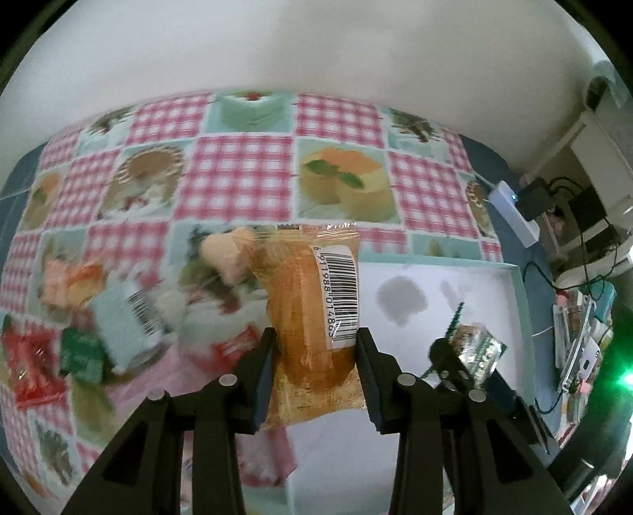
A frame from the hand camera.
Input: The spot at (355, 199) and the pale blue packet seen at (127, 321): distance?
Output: 24.6 centimeters.
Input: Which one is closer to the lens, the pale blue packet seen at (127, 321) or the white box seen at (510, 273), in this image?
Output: The pale blue packet.
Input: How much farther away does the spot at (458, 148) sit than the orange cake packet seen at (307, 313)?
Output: 22.3 centimeters.
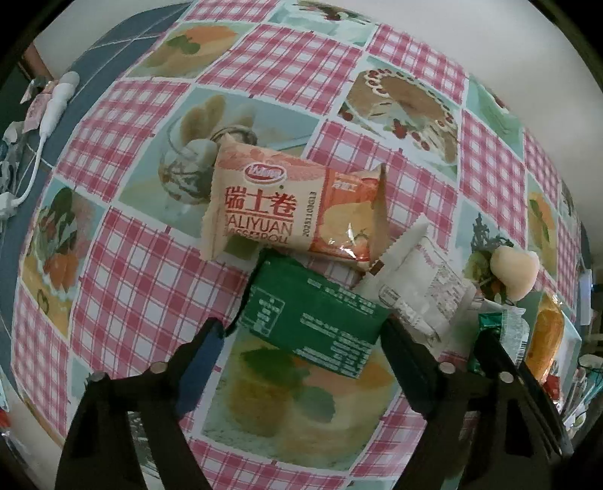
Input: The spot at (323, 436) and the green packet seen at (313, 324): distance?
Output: 9.0 centimeters.
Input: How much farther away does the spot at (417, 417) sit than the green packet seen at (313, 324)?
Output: 2.2 centimeters.
